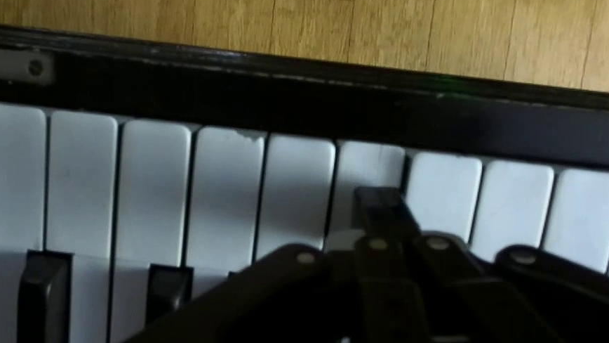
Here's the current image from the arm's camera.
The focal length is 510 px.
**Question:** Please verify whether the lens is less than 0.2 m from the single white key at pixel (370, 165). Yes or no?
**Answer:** yes

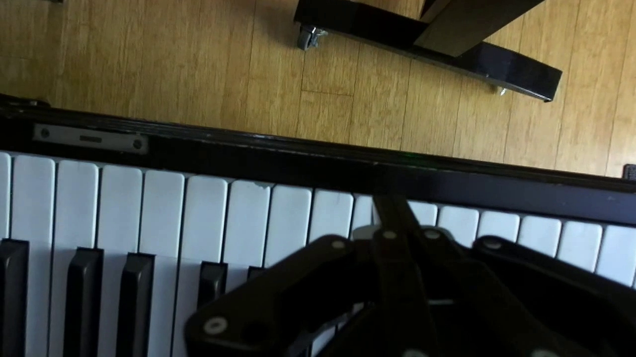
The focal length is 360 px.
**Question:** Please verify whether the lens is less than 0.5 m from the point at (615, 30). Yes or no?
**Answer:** no

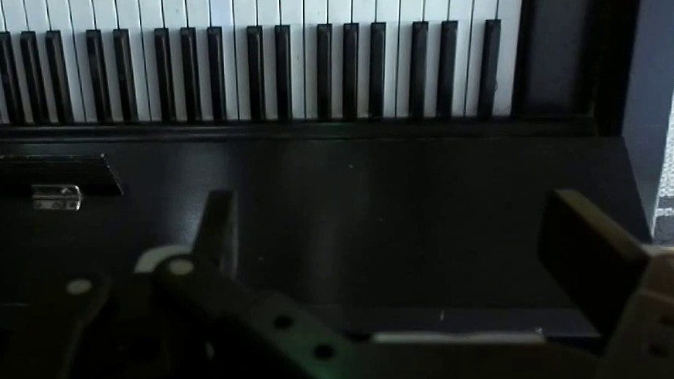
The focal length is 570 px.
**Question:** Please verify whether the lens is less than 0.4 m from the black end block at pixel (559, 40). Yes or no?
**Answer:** no

